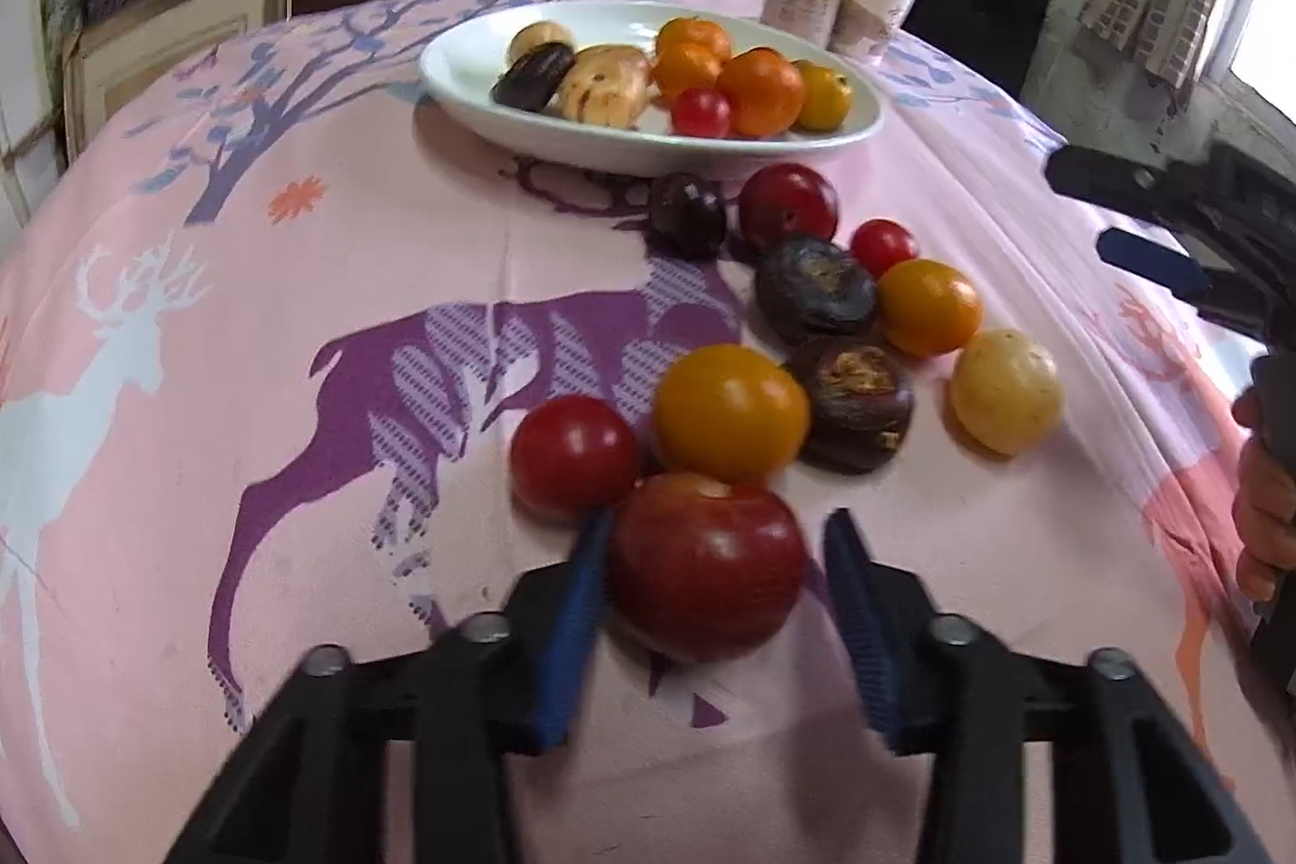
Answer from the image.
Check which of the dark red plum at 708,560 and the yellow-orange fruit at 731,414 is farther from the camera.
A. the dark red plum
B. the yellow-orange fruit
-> B
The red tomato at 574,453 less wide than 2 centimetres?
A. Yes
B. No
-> B
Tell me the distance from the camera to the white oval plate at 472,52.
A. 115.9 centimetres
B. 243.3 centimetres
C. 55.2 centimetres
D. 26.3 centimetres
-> D
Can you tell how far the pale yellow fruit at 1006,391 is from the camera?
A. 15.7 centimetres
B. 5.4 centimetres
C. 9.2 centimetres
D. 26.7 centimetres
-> A
